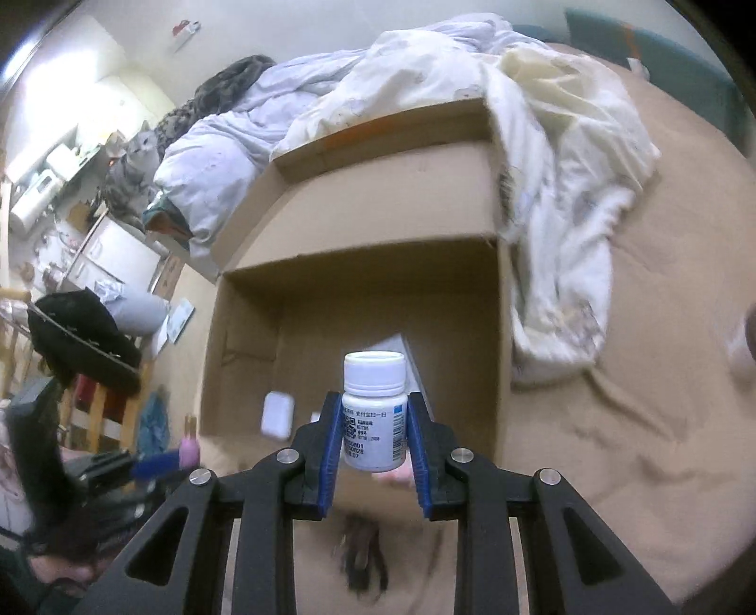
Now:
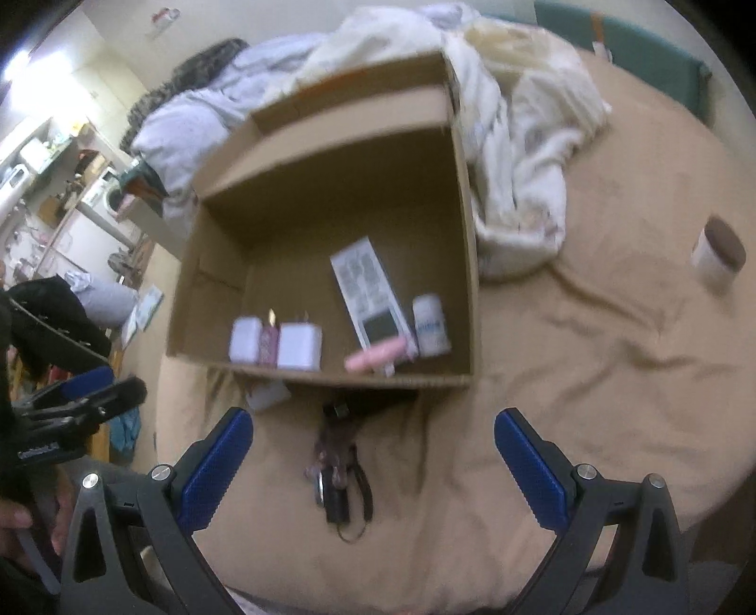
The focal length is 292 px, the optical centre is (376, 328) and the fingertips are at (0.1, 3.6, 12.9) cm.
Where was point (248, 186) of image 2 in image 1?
[273, 269]
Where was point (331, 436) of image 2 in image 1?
[356, 524]
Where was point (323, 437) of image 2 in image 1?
[350, 522]
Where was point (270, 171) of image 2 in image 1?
[295, 261]
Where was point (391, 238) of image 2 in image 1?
[425, 333]
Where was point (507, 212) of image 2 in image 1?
[548, 309]
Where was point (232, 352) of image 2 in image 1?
[264, 425]
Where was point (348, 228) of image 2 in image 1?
[381, 310]
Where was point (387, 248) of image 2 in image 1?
[420, 344]
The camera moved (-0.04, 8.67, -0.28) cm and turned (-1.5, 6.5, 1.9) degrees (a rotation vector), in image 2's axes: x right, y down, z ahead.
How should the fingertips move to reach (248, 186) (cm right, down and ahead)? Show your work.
Same point in image 1: (273, 269)
Lens distortion: too large to triangulate
Depth by eye ≈ 25.4 cm
Right of the camera ≈ -13.2 cm
Down from the camera ≈ -14.7 cm
From the fingertips = (right, down, depth) - fingertips = (-13.2, -14.7, 25.4) - (0.1, 3.6, 12.9) = (-13.3, -18.3, 12.5) cm
If I closed now, would that point be between the fingertips? no
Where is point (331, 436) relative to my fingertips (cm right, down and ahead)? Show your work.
Same point in image 1: (356, 524)
Lens distortion: too large to triangulate
Depth by eye ≈ 23.4 cm
Right of the camera ≈ -3.8 cm
Down from the camera ≈ 9.2 cm
From the fingertips = (right, down, depth) - fingertips = (-3.8, 9.2, 23.4) - (0.1, 3.6, 12.9) = (-3.9, 5.6, 10.5) cm
If I closed now, would that point be between the fingertips? no
